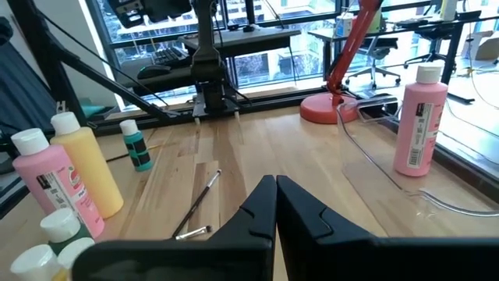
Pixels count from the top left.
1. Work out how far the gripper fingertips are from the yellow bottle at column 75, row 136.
33.3 cm.
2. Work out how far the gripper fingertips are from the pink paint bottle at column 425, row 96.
31.8 cm.
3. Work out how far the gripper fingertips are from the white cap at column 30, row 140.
31.3 cm.
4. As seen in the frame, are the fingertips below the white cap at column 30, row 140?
Yes.
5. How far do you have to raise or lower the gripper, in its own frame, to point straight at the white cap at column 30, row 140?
Down: 4.2 cm.
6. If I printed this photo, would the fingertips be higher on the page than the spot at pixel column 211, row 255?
Yes.
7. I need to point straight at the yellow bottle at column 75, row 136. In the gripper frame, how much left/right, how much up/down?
Left: 24.8 cm, down: 5.6 cm.
